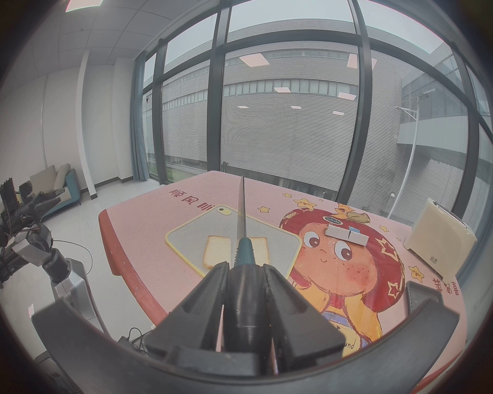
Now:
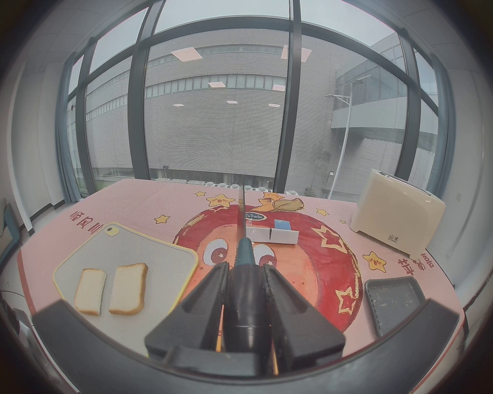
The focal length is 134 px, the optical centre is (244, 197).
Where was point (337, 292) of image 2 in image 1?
[388, 282]
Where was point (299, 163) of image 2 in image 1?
[362, 179]
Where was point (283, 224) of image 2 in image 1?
[355, 230]
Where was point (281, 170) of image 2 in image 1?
[347, 183]
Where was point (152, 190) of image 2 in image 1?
[244, 184]
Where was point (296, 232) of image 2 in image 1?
[367, 237]
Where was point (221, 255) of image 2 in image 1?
[315, 242]
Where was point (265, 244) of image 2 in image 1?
[344, 241]
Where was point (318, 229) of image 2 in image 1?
[380, 240]
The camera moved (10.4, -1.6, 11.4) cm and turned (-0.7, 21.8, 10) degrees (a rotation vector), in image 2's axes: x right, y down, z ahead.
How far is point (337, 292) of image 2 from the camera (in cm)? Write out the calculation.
Match in image 1: (388, 282)
Lens distortion: too large to triangulate
Estimated depth ≈ 14.9 cm
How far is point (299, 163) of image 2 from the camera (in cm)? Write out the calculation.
Match in image 1: (362, 179)
Lens distortion: too large to triangulate
Estimated depth ≈ 107.8 cm
